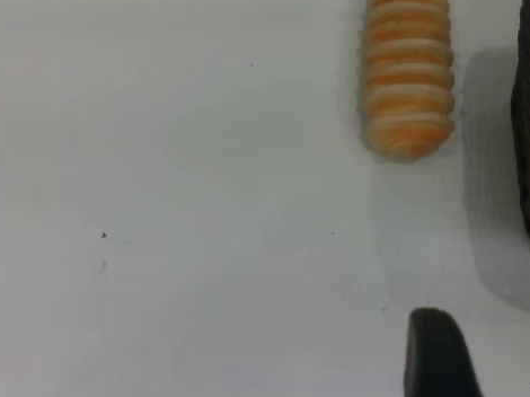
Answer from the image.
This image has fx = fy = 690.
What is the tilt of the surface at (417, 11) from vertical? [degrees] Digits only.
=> 86
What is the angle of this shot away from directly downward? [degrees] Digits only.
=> 19
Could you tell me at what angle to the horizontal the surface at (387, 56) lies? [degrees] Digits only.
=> 27
